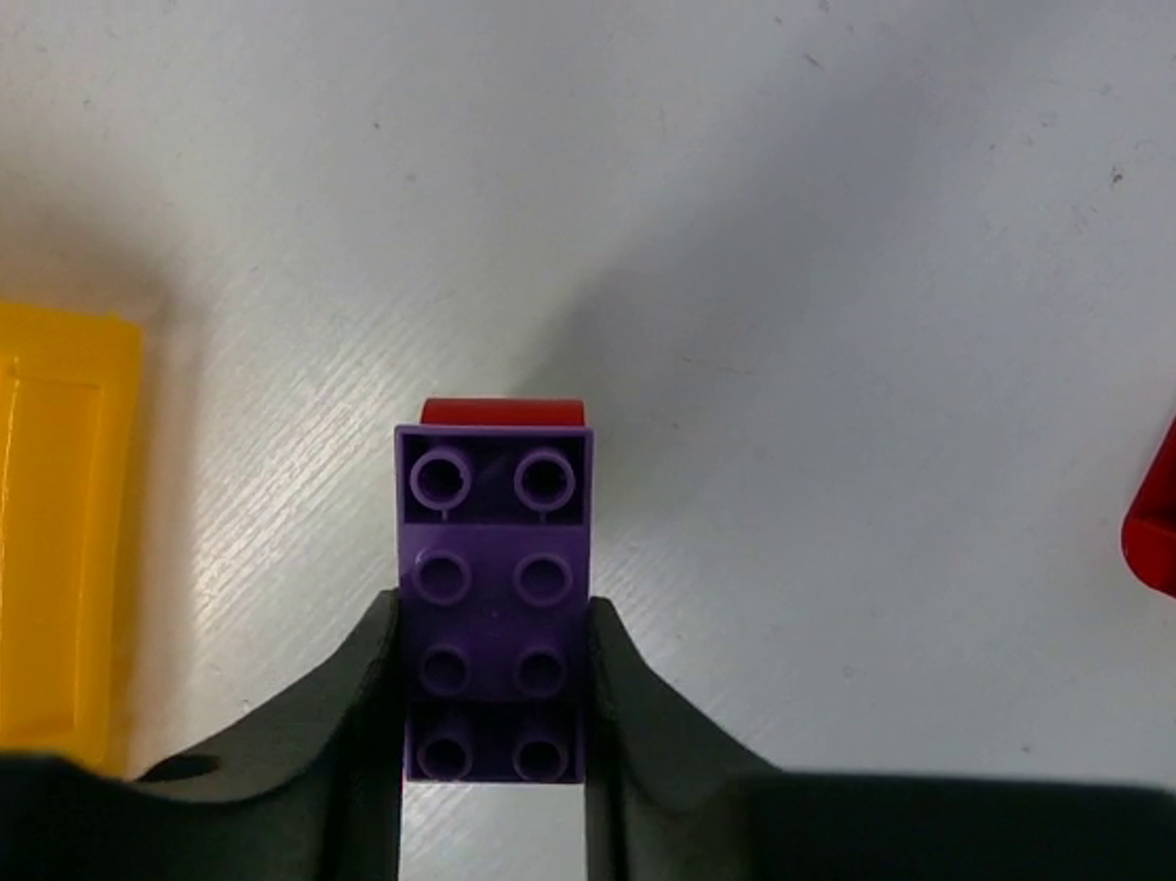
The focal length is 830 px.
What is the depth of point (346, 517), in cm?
23.0
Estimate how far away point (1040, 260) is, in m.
0.211
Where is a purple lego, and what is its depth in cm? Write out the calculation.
Pixel: (494, 500)
Opposite edges: (401, 603), (586, 603)
Size in pixels = 586 - 401 = 185 px
True size: about 3.0 cm
Depth = focal length * true size / size in pixels = 830 * 3.0 / 185 = 13.5 cm
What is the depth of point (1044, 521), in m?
0.229
